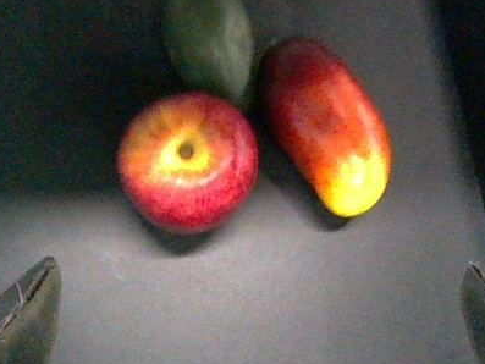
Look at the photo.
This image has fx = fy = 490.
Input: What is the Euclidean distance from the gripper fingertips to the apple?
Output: about 6.5 inches
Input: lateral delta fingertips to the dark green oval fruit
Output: left by 0.6 inches
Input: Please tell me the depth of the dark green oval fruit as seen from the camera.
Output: about 11.9 inches
